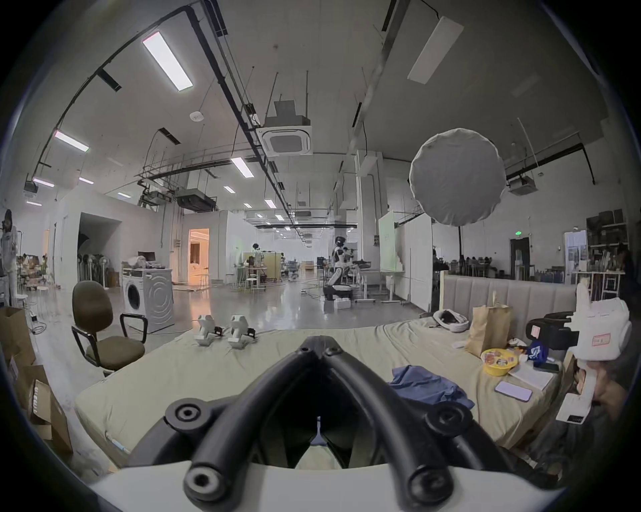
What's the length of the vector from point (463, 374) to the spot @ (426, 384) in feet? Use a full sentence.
The vector from point (463, 374) to the spot @ (426, 384) has a length of 0.6 ft.
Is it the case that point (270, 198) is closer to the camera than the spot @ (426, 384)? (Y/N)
N
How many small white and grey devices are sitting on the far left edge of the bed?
There are two of them.
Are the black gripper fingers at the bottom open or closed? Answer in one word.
Closed
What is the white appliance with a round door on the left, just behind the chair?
A washing machine
